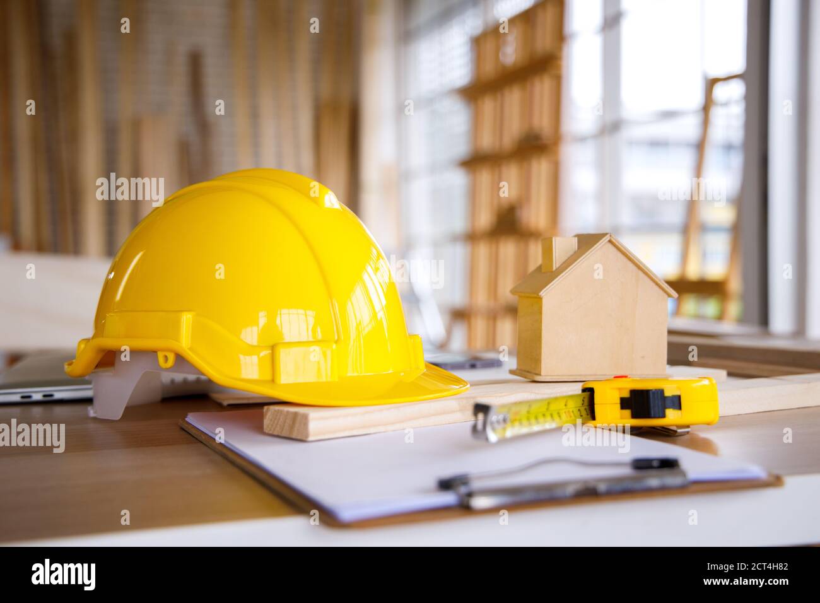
Out of the yellow hard hat and the clipboard, which is closer in?
=> clipboard
Out of the tape measure and the black clipboard clip, which is closer in?
=> black clipboard clip
Between the tape measure and the clipboard, which object is physically bigger?
=> clipboard
Find the distance between the wooden plank located at column 405, row 412 and the camera. I need it in m. Just the number.
=> 0.732
